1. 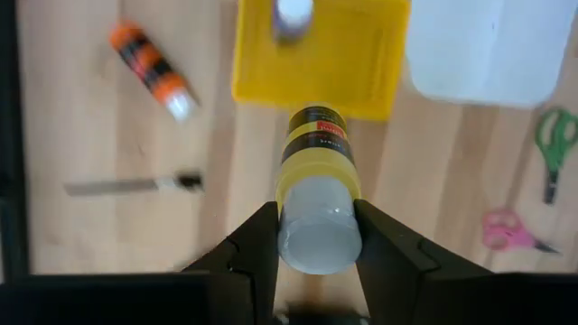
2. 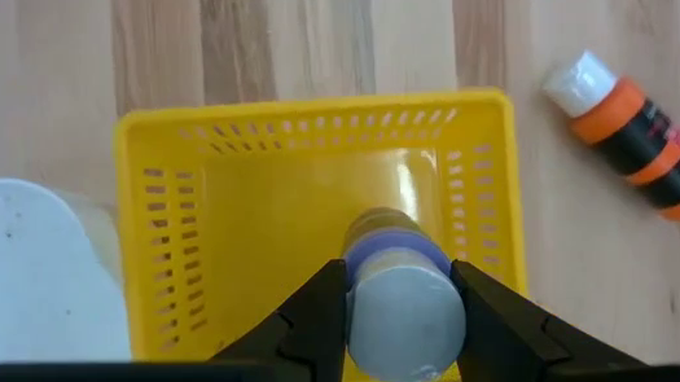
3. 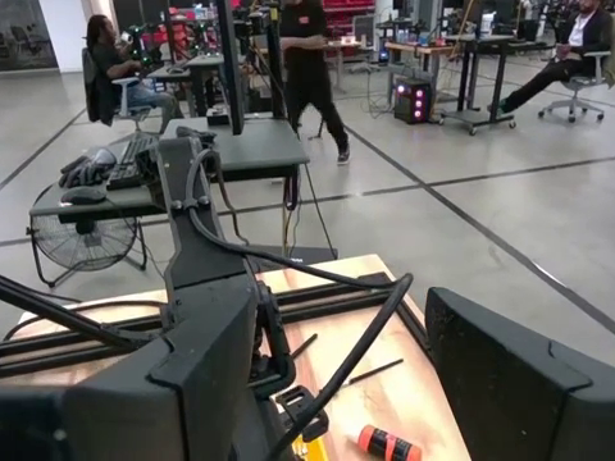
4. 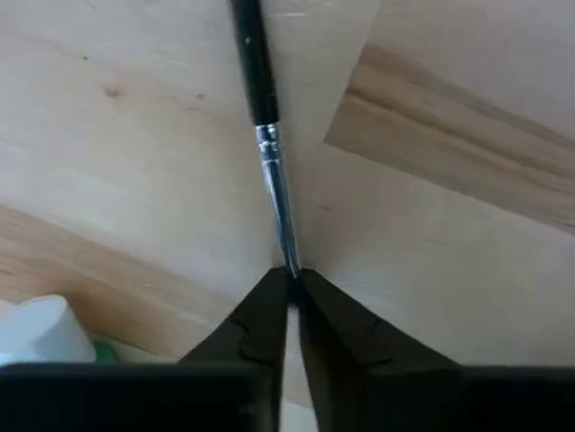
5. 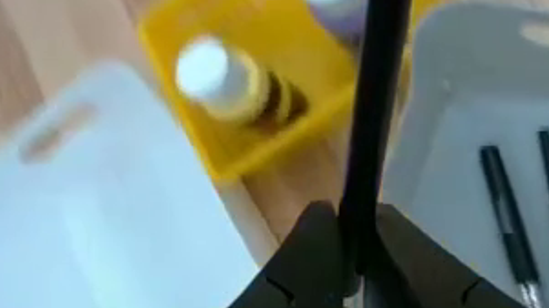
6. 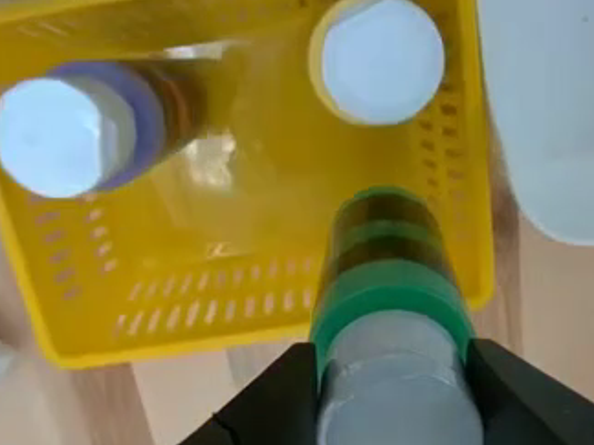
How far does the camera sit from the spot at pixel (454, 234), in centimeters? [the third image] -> 284.7
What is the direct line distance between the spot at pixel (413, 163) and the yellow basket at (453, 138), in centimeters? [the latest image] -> 4.2
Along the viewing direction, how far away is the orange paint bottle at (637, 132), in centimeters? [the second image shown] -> 19.5
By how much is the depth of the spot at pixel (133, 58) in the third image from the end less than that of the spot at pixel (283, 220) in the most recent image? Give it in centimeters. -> 15.5
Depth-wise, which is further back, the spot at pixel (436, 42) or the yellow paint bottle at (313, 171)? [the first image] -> spot at pixel (436, 42)
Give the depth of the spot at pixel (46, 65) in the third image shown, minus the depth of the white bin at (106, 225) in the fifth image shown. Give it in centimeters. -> 578.2
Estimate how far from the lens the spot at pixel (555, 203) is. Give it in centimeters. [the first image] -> 38.5
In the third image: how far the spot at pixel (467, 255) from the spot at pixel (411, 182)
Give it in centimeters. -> 119.7
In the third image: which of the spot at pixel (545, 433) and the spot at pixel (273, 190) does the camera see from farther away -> spot at pixel (273, 190)
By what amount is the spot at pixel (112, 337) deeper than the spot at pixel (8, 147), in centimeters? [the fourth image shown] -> 3.2
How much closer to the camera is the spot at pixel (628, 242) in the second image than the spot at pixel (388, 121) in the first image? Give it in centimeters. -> 11.8
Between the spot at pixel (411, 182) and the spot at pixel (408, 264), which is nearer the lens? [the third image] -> spot at pixel (408, 264)
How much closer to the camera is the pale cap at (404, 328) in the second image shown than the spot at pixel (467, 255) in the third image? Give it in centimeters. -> 253.2
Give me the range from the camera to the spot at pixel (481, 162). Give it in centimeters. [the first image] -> 36.4
